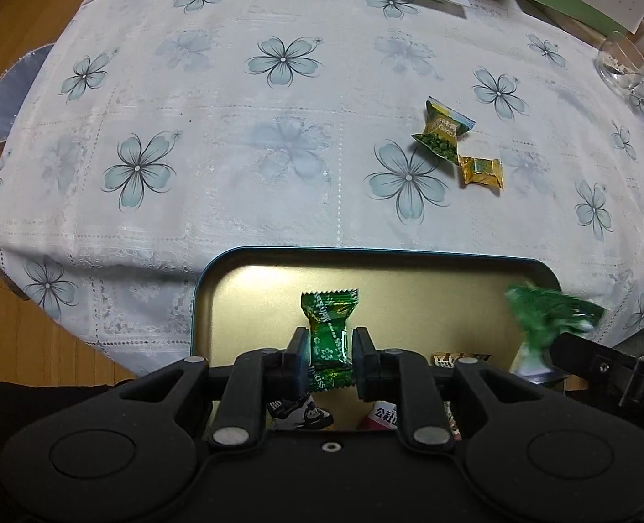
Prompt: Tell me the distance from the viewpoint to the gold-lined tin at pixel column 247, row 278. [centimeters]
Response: 26.2 cm.

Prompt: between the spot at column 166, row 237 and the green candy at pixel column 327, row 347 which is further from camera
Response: The spot at column 166, row 237.

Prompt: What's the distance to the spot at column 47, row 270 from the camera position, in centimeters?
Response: 28.1 cm.

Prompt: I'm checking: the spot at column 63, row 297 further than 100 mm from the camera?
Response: Yes.

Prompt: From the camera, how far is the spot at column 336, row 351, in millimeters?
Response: 149 mm.

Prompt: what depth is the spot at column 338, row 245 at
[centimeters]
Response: 27.9 cm.

